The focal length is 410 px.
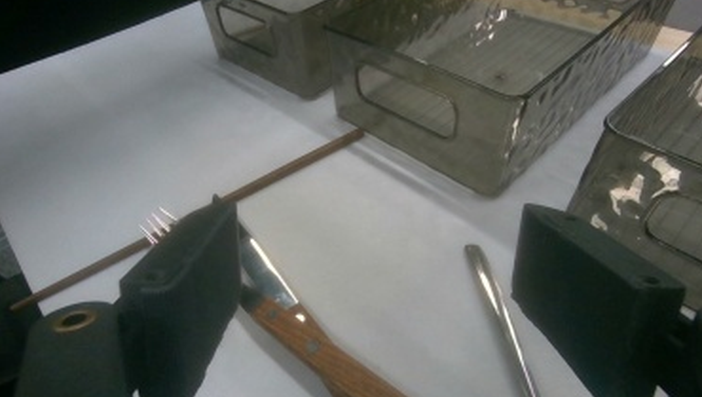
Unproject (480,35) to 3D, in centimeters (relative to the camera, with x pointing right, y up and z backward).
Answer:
(13.1, 16.4, -41.8)

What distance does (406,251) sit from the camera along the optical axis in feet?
0.799

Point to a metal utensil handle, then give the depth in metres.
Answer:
(505, 329), 0.206 metres

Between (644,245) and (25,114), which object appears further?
(25,114)

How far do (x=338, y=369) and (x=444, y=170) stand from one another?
0.154 metres

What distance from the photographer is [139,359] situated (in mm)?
65

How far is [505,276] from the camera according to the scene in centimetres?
22.9

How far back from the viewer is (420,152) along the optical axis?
11.31 inches

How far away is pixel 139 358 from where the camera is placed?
0.214ft

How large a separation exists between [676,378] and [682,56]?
246 mm

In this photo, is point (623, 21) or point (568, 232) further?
point (623, 21)

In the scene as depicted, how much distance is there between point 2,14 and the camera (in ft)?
2.206

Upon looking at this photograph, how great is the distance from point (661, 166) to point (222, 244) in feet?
0.603

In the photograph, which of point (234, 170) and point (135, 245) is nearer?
point (135, 245)

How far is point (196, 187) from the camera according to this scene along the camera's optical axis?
0.294 meters

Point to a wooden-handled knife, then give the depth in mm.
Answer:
(312,329), 191 mm

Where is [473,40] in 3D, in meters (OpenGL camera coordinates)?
(0.121, 0.156, -0.410)

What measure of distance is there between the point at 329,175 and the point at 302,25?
0.118 meters

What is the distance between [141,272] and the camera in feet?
0.222
